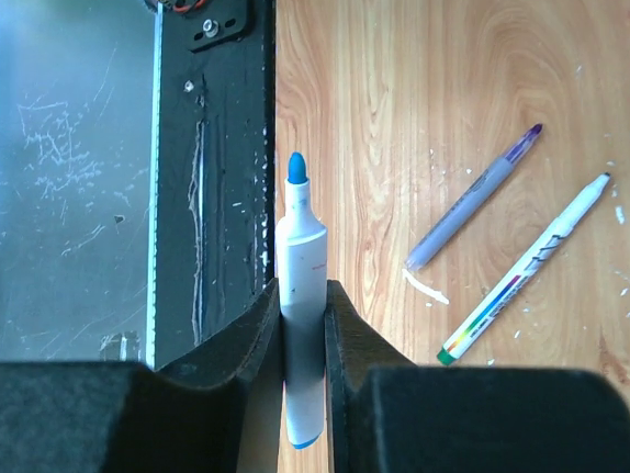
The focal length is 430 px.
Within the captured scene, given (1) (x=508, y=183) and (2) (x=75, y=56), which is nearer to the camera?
(1) (x=508, y=183)

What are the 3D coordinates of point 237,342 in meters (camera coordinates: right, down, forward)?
(-0.016, 0.022, 0.090)

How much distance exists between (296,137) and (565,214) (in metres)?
0.184

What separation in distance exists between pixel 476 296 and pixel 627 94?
0.422 feet

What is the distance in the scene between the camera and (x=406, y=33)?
0.904 ft

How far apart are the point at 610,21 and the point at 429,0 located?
0.342 feet

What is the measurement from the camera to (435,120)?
0.261 meters

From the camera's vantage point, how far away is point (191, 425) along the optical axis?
0.049 m

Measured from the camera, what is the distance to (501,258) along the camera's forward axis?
0.234 meters

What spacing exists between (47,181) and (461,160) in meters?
0.447

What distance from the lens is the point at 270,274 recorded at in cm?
31.5

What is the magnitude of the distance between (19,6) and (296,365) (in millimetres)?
663

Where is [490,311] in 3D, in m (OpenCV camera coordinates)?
(0.094, 0.040, 0.226)

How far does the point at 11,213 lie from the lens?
51.3cm

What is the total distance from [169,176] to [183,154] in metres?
0.024

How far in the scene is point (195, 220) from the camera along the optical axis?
35.2 centimetres

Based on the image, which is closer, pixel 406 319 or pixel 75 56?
pixel 406 319

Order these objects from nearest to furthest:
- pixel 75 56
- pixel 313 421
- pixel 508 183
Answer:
pixel 313 421
pixel 508 183
pixel 75 56

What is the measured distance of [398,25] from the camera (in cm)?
27.9

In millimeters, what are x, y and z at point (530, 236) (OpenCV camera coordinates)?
(117, 0, 228)

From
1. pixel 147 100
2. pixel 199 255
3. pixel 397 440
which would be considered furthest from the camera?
pixel 147 100

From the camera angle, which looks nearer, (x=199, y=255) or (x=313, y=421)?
(x=313, y=421)

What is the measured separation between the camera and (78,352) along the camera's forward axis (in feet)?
1.381
